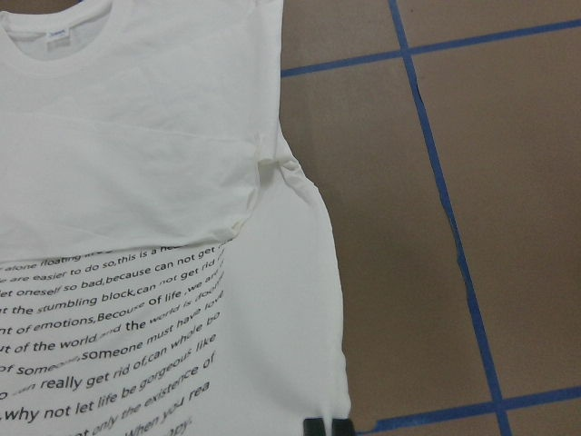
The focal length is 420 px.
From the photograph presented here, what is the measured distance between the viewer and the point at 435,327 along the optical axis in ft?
1.384

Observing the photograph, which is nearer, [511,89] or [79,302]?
[79,302]

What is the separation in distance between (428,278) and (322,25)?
1.086 ft

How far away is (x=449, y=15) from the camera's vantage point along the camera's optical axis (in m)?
0.518

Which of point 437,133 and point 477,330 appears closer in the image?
point 477,330

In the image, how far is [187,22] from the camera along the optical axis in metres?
0.534

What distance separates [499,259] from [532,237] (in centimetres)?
4.3

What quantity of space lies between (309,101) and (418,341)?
29.3 cm

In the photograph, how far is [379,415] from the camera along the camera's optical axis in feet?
1.323

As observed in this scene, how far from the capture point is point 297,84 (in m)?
0.504

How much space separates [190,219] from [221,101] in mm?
146

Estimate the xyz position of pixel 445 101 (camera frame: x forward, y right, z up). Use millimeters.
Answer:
(487, 178, 134)

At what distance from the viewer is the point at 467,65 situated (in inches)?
19.61

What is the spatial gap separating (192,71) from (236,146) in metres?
0.115

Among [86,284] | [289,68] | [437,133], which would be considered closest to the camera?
[86,284]

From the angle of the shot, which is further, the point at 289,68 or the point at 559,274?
the point at 289,68

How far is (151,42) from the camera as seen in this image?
0.527 metres

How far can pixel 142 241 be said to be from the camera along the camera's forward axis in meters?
0.459

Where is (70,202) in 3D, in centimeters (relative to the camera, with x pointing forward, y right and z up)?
(47.4, -25.0, 1.6)

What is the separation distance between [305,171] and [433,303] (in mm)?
196

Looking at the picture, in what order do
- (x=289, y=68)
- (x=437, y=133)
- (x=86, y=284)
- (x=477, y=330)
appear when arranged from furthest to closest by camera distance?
(x=289, y=68) → (x=437, y=133) → (x=86, y=284) → (x=477, y=330)

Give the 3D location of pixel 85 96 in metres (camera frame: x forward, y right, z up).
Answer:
(0.509, -0.250, 0.146)

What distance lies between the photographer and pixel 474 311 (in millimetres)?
424
